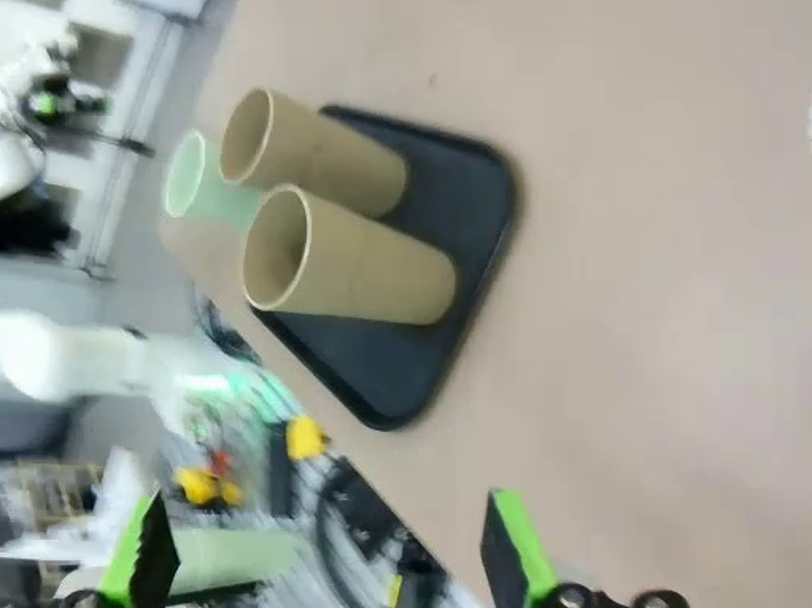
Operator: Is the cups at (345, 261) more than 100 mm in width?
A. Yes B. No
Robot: B.
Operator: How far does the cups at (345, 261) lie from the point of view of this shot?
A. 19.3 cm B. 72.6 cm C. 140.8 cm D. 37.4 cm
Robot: D.
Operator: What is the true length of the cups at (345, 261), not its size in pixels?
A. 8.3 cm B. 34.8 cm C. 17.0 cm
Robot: C.
